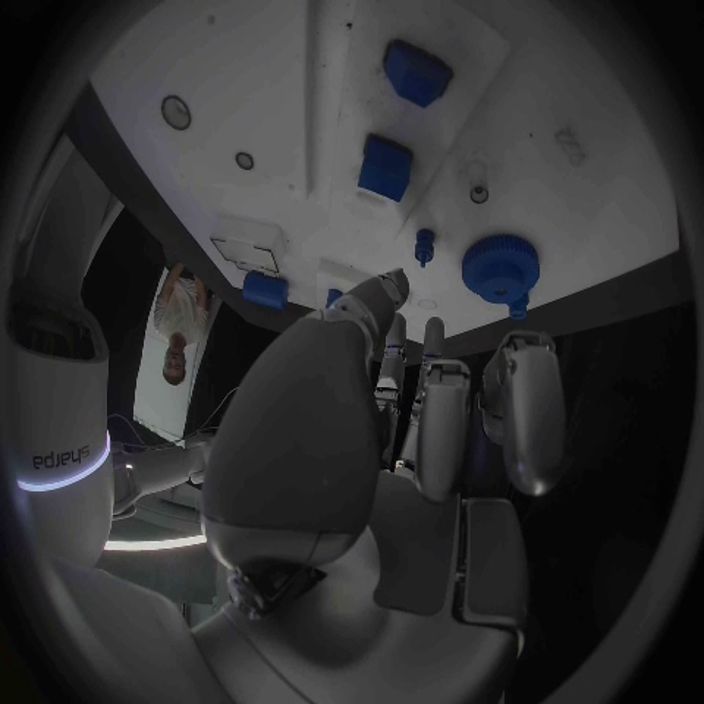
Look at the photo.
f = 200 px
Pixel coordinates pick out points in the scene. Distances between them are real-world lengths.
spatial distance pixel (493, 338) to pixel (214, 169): 36.7 cm.
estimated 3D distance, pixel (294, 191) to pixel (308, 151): 2.8 cm.
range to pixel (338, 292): 21.9 cm.
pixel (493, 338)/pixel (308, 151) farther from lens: Pixel (493, 338).
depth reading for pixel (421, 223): 12.3 cm.
